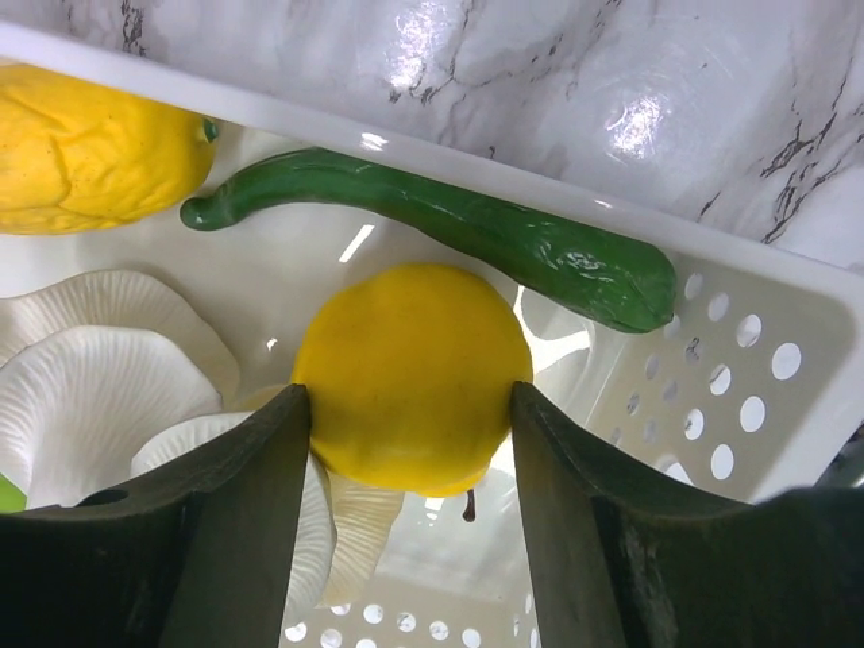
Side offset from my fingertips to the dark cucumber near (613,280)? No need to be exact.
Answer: right by 6 centimeters
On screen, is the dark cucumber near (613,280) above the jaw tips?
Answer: yes
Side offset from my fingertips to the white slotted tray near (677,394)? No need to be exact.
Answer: right by 8 centimeters
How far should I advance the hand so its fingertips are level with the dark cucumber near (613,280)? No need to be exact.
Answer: about 3 centimeters
